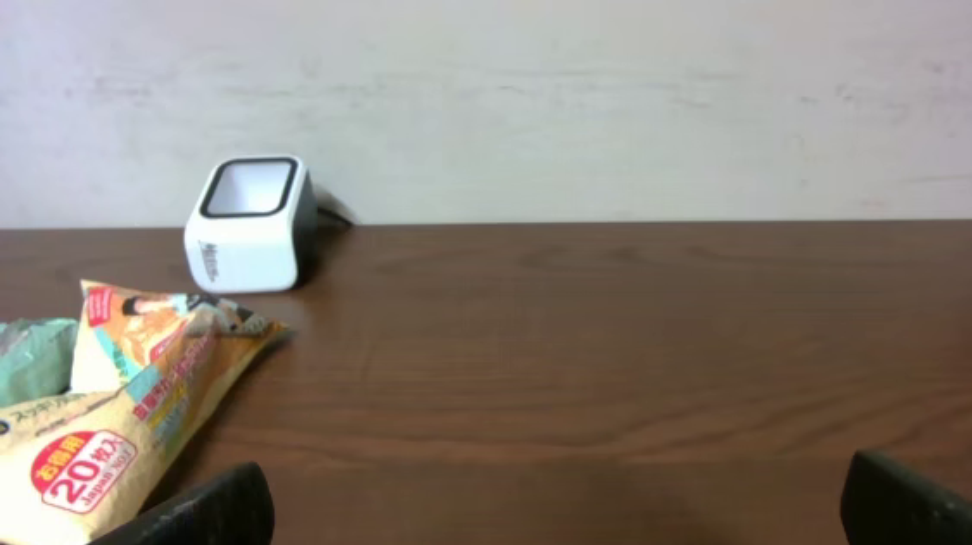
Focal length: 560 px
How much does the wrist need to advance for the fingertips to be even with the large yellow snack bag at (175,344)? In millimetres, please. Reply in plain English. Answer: For the fingertips to be even with the large yellow snack bag at (175,344), the arm must advance 216 millimetres.
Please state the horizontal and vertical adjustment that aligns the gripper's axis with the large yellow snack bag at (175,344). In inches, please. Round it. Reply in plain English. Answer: In the gripper's own frame, pointing the fingers straight at the large yellow snack bag at (175,344) calls for a shift of 9 inches to the left and 3 inches down.
